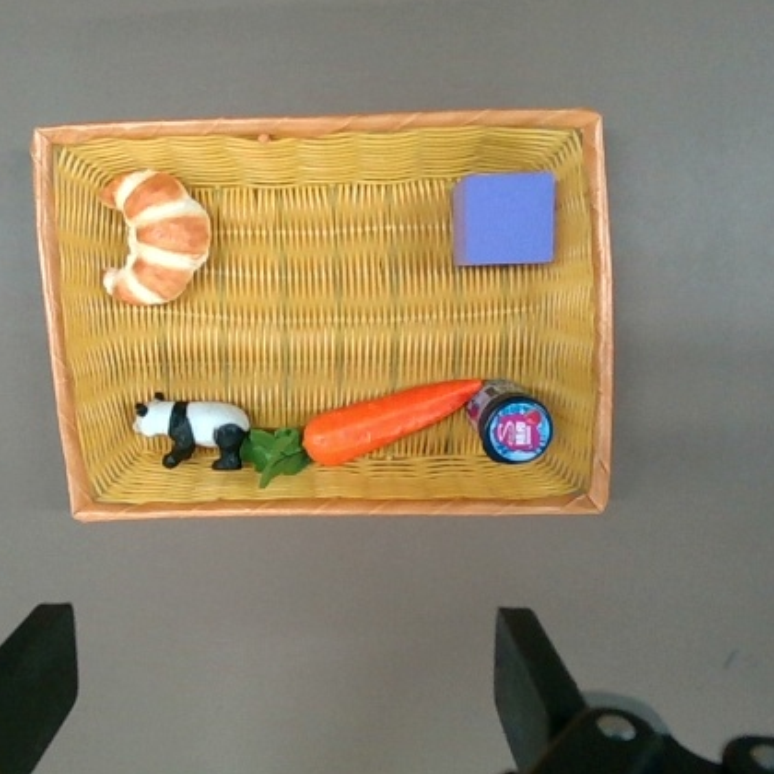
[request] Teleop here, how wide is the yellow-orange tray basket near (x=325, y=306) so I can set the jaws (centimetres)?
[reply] I'd say 27.4 cm.
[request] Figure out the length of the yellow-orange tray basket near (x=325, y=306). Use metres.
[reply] Roughly 0.395 m.
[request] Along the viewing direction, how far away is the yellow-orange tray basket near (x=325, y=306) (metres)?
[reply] 0.560 m.
